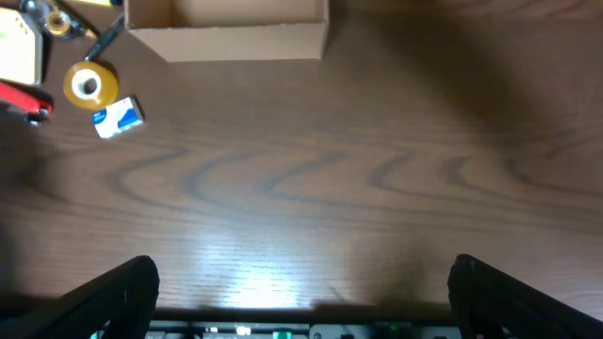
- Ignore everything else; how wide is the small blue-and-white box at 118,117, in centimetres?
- ~3.6 cm.
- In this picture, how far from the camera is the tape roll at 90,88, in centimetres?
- ~37.8 cm.
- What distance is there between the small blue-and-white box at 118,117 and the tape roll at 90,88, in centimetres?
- ~5.7 cm.
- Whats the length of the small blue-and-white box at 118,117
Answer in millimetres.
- ~57 mm.
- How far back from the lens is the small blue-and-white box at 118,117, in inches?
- ~14.5 in.
